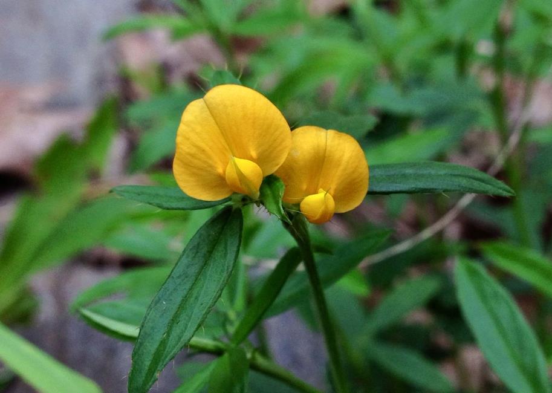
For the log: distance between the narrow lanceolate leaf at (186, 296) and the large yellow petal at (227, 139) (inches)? roughly 0.5 in
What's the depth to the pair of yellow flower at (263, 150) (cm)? roughly 7.4 cm
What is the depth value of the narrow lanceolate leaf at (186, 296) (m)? roughly 0.074 m
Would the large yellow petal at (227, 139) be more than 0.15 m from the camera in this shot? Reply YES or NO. NO
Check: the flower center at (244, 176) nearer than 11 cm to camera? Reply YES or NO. YES
